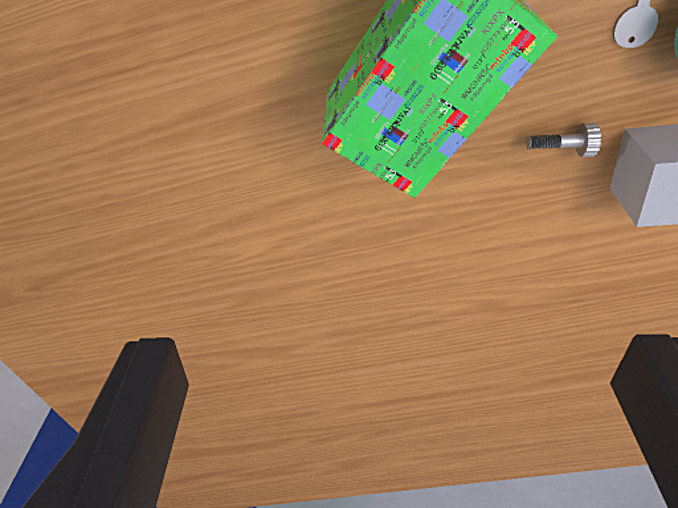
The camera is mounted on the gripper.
Tell me the distance from the viewpoint to the bolt near x=580, y=139. Report lengths in cm. Tell me briefly.
Looks like 37.1 cm.
Tell me the distance from the viewpoint to the cube near x=648, y=175. Report lengths in cm. Tell me briefly.
Looks like 35.3 cm.
Tell me the distance from the viewpoint to pixel x=111, y=159. Report lengths in cm. Tell me briefly.
Looks like 41.1 cm.
